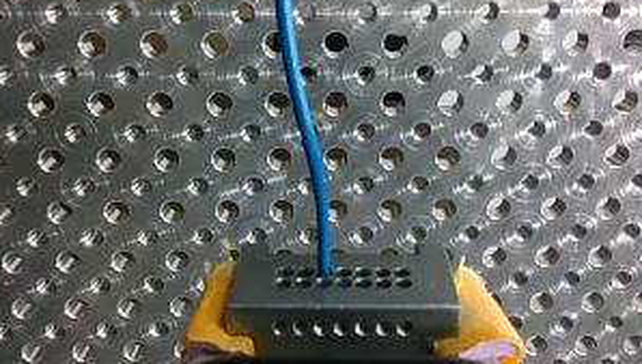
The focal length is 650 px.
Measured from the camera, the spot at (363, 110) is 23cm away.
The depth of the spot at (298, 302) is 11cm.
In the real scene, the spot at (371, 334) and the spot at (500, 158) are separated by 14cm, point to point.
In camera coordinates, the spot at (371, 334) has a depth of 11cm.
